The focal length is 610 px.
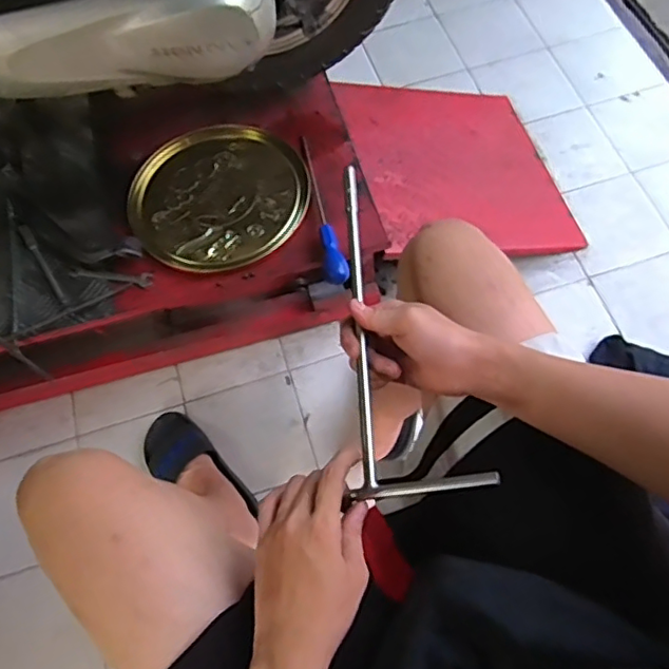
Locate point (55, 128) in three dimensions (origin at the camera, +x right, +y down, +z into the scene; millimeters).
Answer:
(-453, -335, 988)

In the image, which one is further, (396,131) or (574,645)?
(396,131)

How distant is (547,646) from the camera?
1.348 feet

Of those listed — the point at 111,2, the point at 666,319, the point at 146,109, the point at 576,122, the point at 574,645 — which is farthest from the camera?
the point at 576,122

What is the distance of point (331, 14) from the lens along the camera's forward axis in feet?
2.73

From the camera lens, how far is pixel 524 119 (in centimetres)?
135.3

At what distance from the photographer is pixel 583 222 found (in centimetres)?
122.2

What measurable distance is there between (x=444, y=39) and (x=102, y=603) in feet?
4.70

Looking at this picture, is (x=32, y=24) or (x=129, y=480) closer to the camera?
(x=129, y=480)

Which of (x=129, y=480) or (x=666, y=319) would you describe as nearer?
(x=129, y=480)

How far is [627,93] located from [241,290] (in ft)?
3.44

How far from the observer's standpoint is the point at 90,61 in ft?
2.16

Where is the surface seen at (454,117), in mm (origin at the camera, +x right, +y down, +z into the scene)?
(252, -456, 1281)

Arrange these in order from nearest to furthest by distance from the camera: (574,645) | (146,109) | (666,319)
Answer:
(574,645) < (146,109) < (666,319)

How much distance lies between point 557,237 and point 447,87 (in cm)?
47.2

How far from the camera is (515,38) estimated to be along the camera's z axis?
144.9 cm

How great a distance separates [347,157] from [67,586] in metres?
0.70

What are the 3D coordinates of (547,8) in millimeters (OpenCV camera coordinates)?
(515, -789, 1475)

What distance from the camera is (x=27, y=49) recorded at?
64.5 cm

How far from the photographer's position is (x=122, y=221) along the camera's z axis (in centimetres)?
88.2

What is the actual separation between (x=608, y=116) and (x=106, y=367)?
1.17 meters

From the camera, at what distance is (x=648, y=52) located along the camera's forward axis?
56.31 inches

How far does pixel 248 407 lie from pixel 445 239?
627mm
